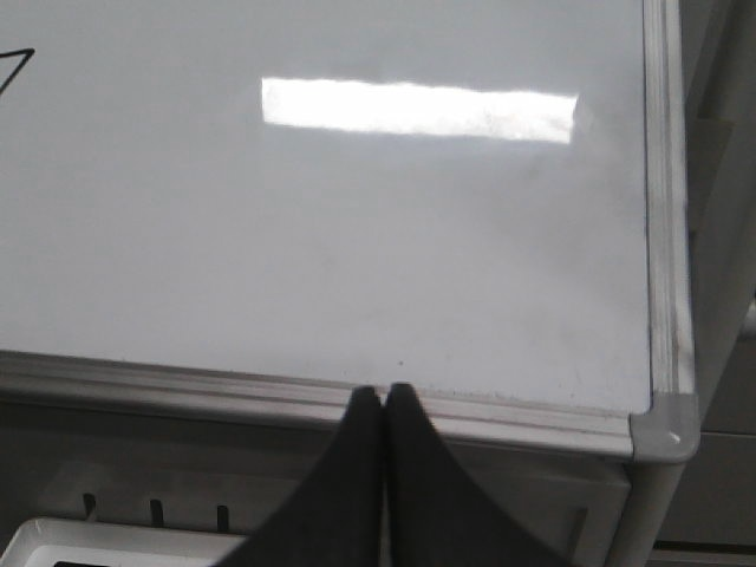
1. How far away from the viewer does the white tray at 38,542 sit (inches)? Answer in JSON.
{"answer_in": 14.1}
